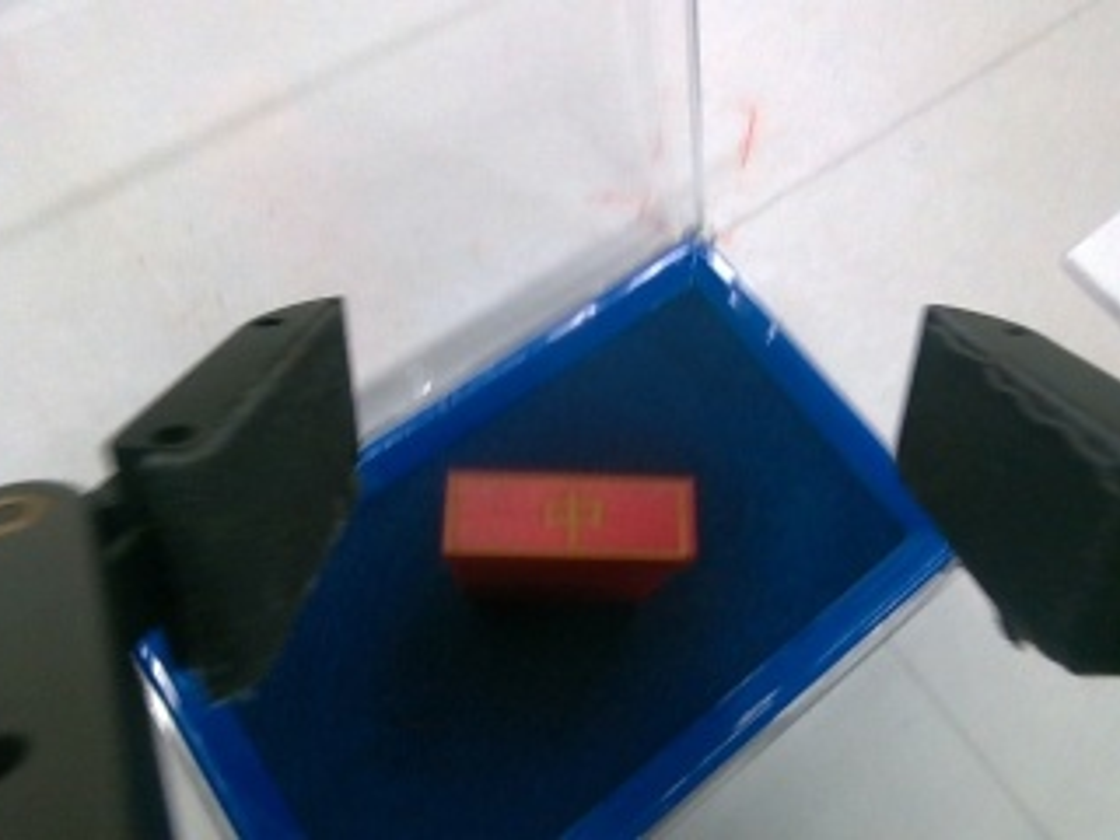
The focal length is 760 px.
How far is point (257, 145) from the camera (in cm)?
18.1
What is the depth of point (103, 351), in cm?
16.0
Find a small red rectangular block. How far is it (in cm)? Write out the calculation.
Location: (572, 530)
Edge pixels: (442, 524), (694, 538)
Size in the image = √((694 − 442)² + (538 − 524)²) = 252 px
Real size ≈ 3.3 cm
Depth = focal length × real size / size in the image = 760 × 3.3 / 252 = 10.0 cm
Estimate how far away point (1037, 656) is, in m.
0.15
